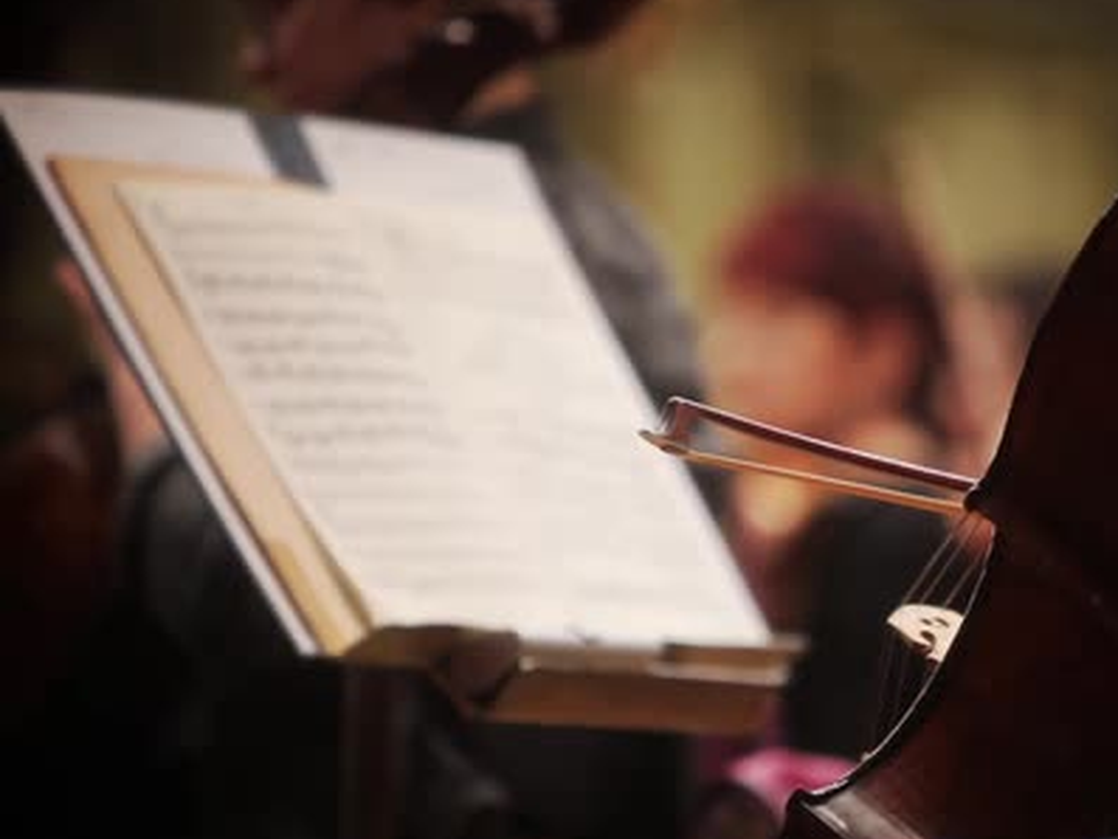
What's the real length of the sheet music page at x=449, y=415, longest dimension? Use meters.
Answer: 0.35
